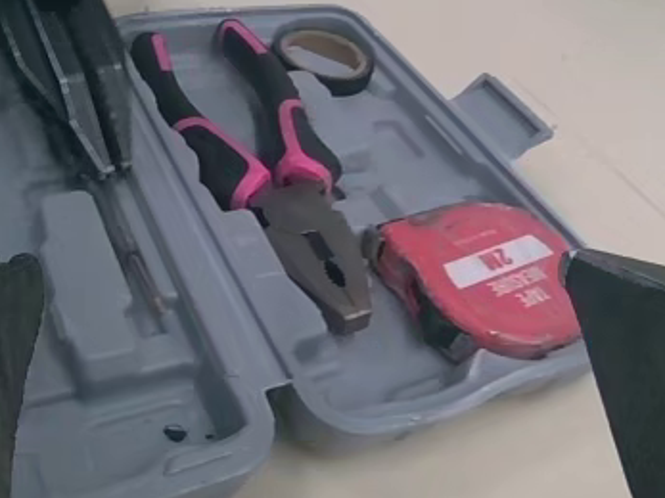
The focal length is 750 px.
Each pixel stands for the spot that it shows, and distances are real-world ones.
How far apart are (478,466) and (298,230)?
83 millimetres

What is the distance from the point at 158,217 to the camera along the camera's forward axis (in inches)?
8.52

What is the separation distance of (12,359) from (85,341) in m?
0.105

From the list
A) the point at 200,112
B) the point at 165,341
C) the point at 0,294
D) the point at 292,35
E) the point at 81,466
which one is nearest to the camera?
the point at 0,294

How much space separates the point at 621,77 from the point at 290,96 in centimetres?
21.8

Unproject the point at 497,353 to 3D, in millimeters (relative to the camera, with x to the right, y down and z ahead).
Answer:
(45, 29, 217)

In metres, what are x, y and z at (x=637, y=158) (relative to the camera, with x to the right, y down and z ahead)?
(0.137, -0.042, 0.352)

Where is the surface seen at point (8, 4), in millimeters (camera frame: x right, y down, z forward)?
(-99, -75, 219)

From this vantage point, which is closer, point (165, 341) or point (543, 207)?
point (165, 341)

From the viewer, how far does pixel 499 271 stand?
23.2cm

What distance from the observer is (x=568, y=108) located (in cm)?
36.9

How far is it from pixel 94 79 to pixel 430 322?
124mm

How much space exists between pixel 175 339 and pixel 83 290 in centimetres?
2.8

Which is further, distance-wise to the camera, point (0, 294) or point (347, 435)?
point (347, 435)

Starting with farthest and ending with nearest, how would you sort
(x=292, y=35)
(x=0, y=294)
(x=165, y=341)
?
(x=292, y=35) → (x=165, y=341) → (x=0, y=294)

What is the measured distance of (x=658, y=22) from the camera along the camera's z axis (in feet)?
1.583

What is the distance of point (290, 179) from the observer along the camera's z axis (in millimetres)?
249

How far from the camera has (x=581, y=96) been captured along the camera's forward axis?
1.249ft

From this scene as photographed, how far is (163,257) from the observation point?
0.211 m

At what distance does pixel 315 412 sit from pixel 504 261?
3.26 inches

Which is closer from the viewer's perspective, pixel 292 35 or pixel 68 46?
pixel 68 46

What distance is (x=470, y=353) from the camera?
0.718 ft

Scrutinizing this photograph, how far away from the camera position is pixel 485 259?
0.235 metres
